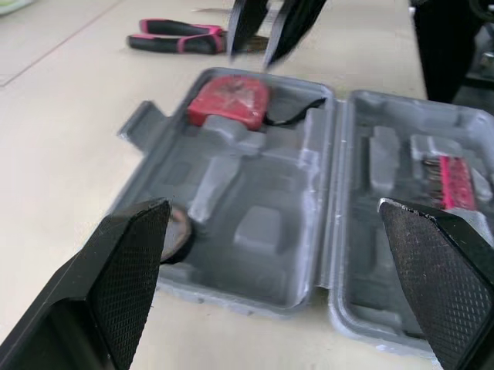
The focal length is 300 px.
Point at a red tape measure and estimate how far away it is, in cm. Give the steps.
Location: (229, 99)
Endpoints: (194, 98), (267, 104)
Apparent size = sqrt((267 - 194)^2 + (104 - 98)^2) = 73 px
Actual size ≈ 6.0 cm
Distance from the camera = focal length * actual size / apparent size = 300 * 6.0 / 73 = 24.7 cm
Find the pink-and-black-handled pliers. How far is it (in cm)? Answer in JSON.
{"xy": [173, 37], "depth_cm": 34.5}
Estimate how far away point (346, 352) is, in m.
0.143
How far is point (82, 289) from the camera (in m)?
0.056
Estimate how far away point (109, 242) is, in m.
0.065
